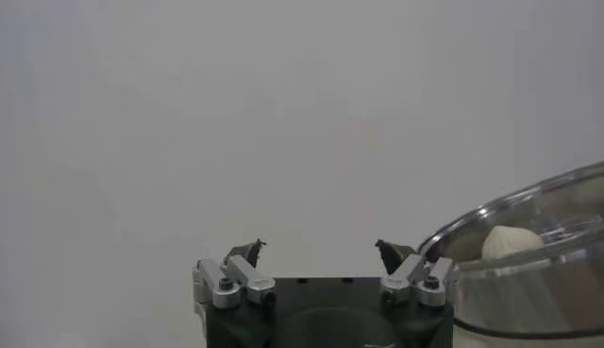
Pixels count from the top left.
[request] Between pixel (x=540, y=268) and pixel (x=336, y=96), what's closest to the camera?
[reply] Pixel (x=540, y=268).
[request] Guess how far pixel (x=205, y=92) is from the lens.
[reply] 65.9 cm.
[request] What's the straight distance from pixel (x=404, y=240) over to pixel (x=336, y=96)?
[reply] 33.6 cm.
[request] Find the depth of pixel (x=404, y=240).
[reply] 64.3 cm.
[request] Say the depth of pixel (x=208, y=166).
[reply] 64.6 cm.
[request] Could you estimate how far pixel (x=389, y=213) is from the camera?
[reply] 64.7 cm.
[request] So how far is pixel (x=208, y=166) from pixel (x=540, y=268)?
[reply] 56.5 cm.
